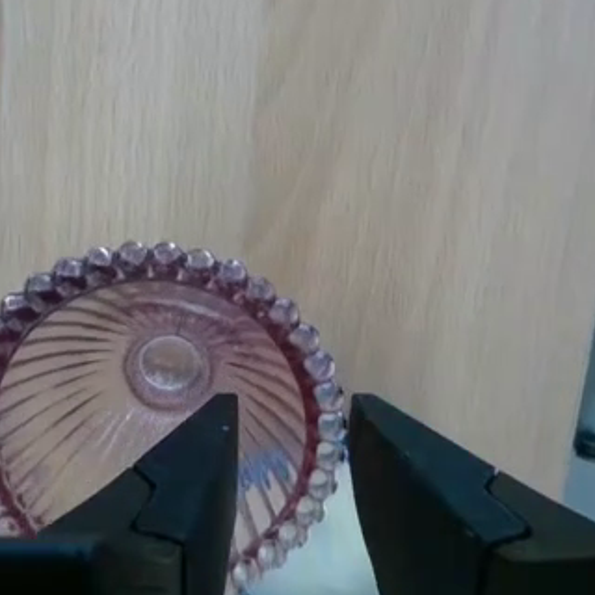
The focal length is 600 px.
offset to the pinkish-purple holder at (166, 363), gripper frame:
left by 25 millimetres, then up by 2 millimetres, then forward by 20 millimetres
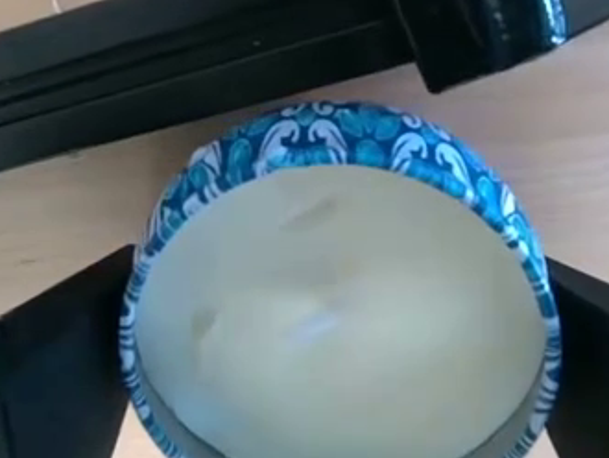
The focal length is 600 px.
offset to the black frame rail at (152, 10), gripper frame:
left by 27 millimetres, then up by 48 millimetres, then back by 13 millimetres
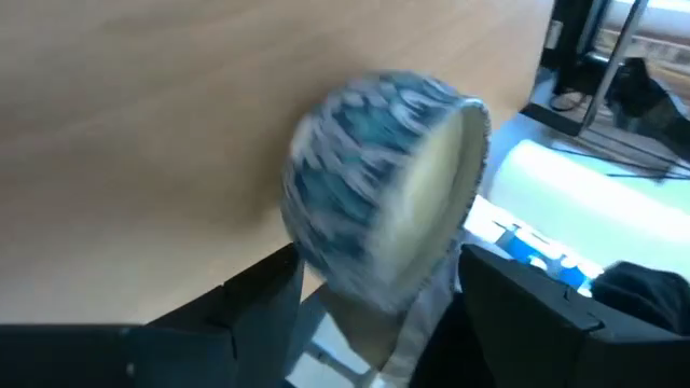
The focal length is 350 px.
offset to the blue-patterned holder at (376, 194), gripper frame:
left by 4 millimetres, then up by 29 millimetres, then back by 23 millimetres
